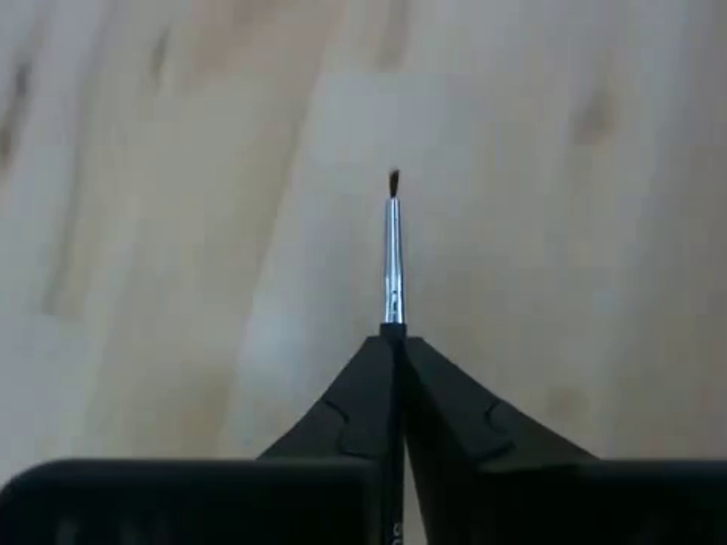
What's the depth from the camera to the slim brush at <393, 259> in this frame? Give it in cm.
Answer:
12.0
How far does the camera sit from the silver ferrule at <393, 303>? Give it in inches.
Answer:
4.7
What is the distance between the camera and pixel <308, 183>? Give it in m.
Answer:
0.124
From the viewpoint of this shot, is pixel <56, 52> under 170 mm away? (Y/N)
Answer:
Y
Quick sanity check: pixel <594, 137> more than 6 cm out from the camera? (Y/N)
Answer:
Y
